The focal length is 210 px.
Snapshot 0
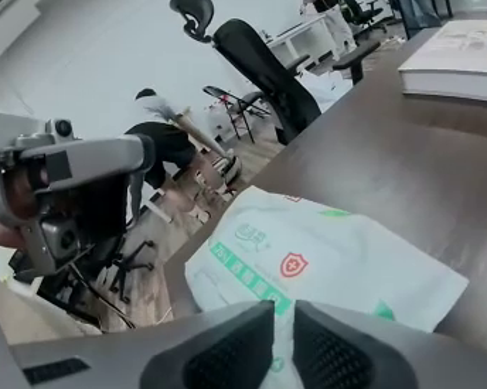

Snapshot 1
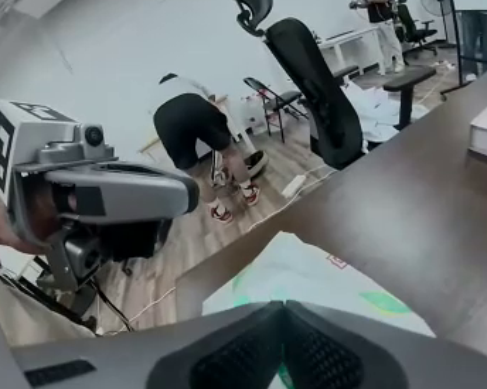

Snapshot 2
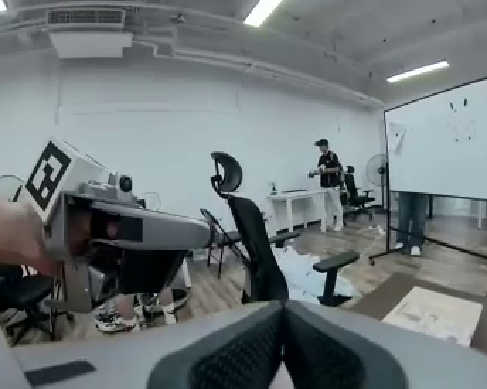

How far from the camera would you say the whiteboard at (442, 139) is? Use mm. 1280 millimeters.
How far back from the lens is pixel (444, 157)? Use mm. Close to 1293 millimeters.
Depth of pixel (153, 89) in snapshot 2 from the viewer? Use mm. Roughly 2933 millimeters from the viewpoint.
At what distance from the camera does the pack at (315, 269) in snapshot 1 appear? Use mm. Approximately 152 millimeters.
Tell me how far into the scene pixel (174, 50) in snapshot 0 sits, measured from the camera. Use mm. The depth is 2567 millimeters.
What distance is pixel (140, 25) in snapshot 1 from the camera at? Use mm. 2256 millimeters from the camera.
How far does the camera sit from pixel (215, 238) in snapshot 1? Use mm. It's roughly 1679 millimeters from the lens.
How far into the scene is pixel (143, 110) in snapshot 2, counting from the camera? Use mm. I'd say 2893 millimeters.
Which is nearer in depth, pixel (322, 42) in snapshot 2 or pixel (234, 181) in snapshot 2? Going with pixel (234, 181) in snapshot 2.
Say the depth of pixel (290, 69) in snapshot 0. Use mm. Roughly 1157 millimeters.
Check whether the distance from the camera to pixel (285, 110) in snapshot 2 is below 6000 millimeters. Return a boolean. True
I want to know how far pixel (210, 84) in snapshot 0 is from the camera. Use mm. That's 2875 millimeters.
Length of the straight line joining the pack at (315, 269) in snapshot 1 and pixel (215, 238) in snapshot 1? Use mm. 1578 millimeters
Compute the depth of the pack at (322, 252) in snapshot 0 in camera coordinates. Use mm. About 118 millimeters.
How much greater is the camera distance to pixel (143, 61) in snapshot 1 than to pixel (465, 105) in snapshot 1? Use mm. I'd say 2230 millimeters.
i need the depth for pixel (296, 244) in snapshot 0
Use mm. Roughly 133 millimeters.
